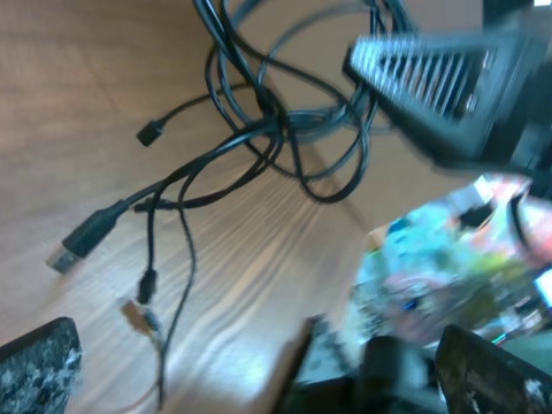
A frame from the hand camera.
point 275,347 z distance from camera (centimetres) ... 44.4
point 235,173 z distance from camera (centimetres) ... 54.7
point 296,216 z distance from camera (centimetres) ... 63.0
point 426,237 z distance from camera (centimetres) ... 239.9
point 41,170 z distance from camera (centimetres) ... 31.1
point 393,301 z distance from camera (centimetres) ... 253.9
